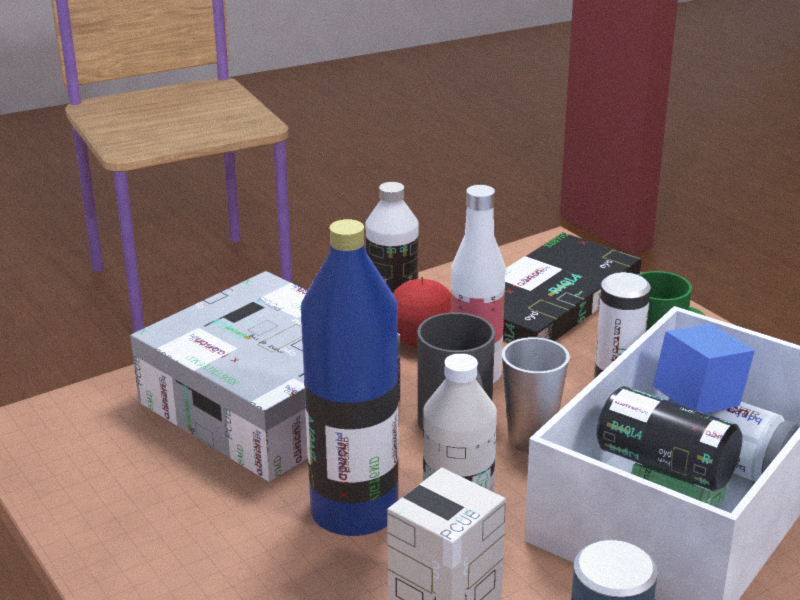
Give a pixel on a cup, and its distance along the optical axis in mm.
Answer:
(532, 388), 1321 mm

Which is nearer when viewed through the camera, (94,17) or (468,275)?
(468,275)

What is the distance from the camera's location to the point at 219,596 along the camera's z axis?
118.2cm

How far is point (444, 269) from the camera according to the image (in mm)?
1730

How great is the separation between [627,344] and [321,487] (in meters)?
0.396

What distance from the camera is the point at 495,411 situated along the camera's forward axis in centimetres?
121.9

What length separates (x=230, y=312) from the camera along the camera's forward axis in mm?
1454

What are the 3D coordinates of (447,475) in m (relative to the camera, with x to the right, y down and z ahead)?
(0.041, 0.152, 1.122)

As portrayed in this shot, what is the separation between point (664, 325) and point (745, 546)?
0.302m

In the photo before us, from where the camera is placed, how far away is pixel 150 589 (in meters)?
1.191

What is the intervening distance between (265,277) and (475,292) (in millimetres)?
262

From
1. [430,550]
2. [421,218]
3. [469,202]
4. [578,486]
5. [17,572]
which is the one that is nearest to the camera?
[430,550]

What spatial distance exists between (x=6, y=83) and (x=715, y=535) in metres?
3.695

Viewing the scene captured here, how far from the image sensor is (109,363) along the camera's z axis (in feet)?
9.806

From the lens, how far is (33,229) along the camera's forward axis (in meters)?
3.597

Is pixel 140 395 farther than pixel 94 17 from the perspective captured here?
No

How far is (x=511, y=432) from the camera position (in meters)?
1.372

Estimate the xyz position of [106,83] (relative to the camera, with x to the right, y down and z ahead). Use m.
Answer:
(-1.011, -0.746, 4.472)
